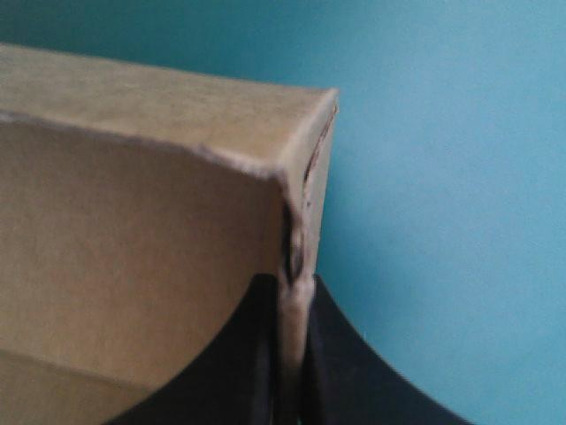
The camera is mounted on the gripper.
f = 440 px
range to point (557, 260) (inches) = 8.7
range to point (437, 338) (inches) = 8.9
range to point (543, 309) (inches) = 8.7
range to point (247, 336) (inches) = 3.4
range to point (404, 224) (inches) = 9.1
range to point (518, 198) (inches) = 8.9
